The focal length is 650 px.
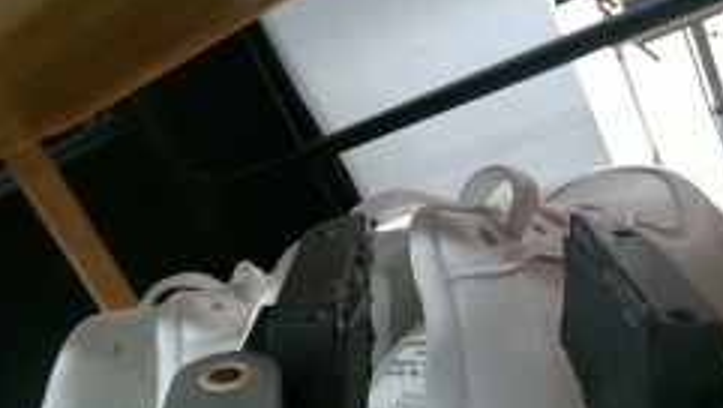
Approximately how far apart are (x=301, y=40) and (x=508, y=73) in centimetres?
89.3

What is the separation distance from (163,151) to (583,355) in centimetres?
154.6

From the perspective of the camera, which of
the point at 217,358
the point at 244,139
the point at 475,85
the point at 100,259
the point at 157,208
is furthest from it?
the point at 244,139

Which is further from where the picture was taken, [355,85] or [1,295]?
[355,85]

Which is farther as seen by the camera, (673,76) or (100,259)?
(673,76)

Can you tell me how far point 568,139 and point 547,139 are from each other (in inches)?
2.17

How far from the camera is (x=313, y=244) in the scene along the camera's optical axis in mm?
102

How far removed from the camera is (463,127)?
1796 millimetres

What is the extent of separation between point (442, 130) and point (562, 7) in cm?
45.5

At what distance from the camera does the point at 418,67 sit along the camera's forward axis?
1.78m

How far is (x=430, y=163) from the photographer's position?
187.9 centimetres

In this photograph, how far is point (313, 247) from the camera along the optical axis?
0.10 meters

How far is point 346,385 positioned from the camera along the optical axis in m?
0.08

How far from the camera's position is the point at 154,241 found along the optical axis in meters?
1.55

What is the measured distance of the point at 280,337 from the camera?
0.08 m

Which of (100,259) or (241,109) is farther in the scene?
(241,109)

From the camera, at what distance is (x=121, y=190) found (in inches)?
59.68

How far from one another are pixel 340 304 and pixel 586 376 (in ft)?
0.13

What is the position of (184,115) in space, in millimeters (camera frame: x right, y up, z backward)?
(-425, 213, -1631)

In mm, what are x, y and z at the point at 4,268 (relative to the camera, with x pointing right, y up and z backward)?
(-643, -118, -1226)

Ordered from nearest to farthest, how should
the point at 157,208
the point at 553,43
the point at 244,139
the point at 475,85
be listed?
1. the point at 553,43
2. the point at 475,85
3. the point at 157,208
4. the point at 244,139

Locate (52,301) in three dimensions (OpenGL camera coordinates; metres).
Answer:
(-0.586, -0.187, -1.283)

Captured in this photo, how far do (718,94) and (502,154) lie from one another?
55.6 centimetres
